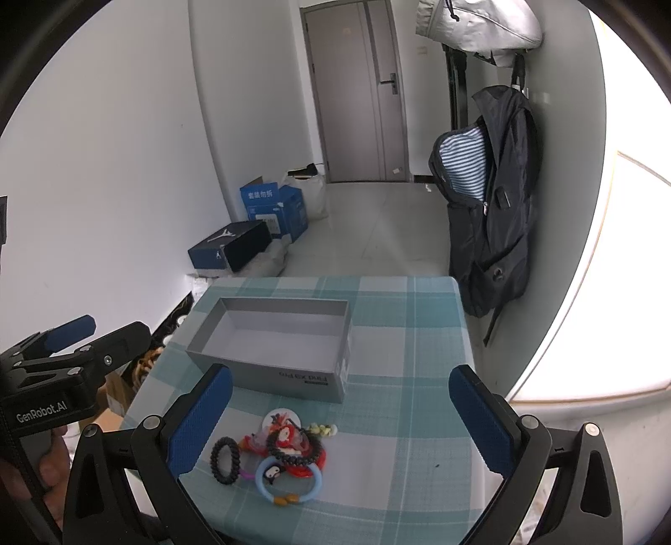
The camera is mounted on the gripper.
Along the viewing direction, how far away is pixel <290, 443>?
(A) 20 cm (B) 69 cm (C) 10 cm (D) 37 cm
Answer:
(A)
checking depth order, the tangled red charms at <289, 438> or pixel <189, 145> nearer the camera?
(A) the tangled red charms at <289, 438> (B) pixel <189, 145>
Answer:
(A)
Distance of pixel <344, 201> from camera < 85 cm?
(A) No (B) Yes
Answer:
(A)
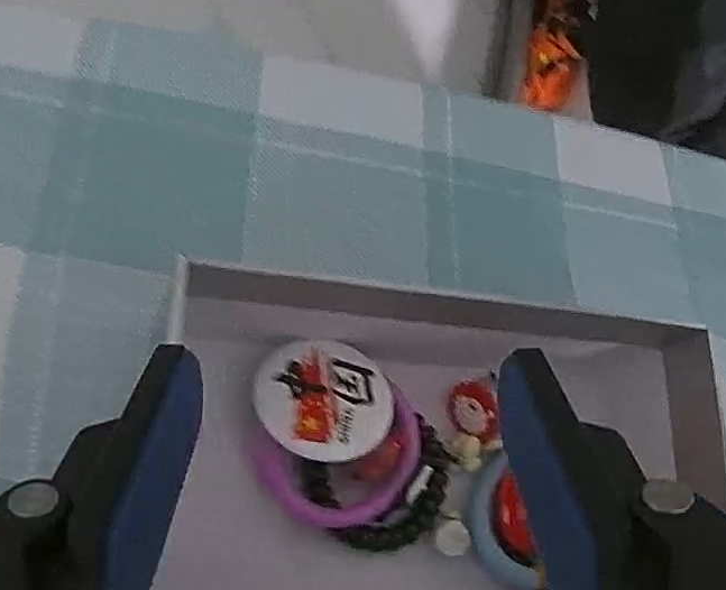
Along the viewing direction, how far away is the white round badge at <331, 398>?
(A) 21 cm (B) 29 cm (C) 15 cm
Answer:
(A)
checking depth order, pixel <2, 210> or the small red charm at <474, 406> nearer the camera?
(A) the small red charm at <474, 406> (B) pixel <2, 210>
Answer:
(B)
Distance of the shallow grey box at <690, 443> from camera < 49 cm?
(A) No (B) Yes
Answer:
(B)
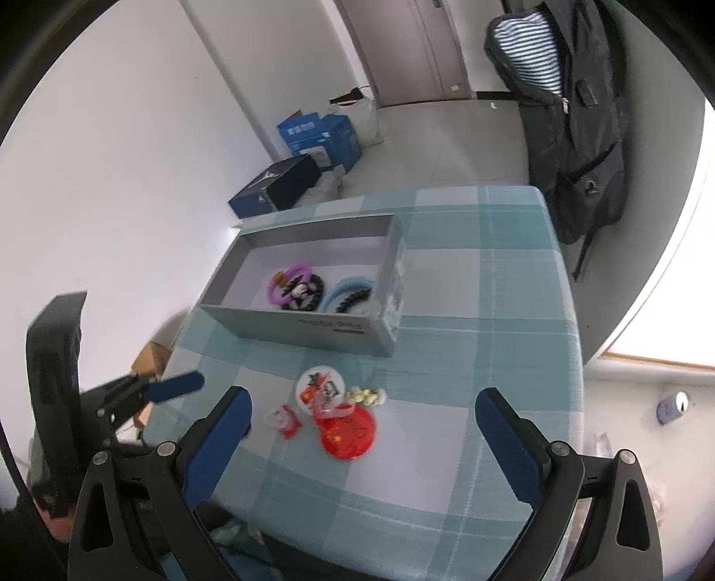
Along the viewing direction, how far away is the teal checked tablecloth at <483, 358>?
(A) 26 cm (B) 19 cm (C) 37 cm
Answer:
(B)
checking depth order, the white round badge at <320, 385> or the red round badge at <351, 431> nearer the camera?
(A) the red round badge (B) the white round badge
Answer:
(A)
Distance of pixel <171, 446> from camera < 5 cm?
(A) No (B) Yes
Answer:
(A)
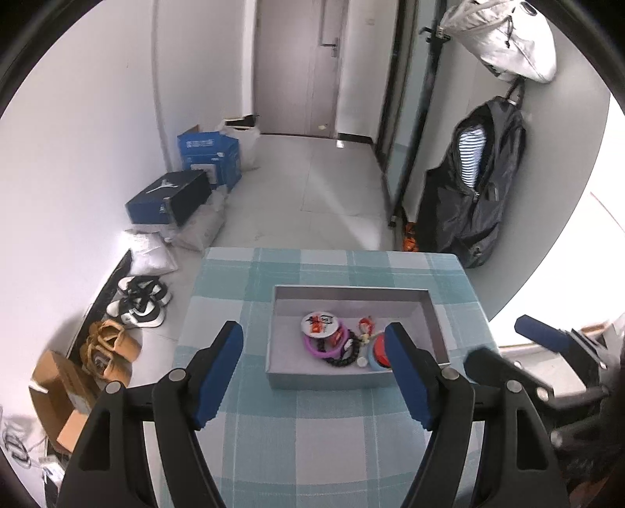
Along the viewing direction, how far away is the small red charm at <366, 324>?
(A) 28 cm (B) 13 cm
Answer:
(A)
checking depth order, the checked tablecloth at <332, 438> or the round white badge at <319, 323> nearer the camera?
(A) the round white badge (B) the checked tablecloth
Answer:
(B)
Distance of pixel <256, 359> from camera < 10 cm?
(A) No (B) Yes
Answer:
(A)
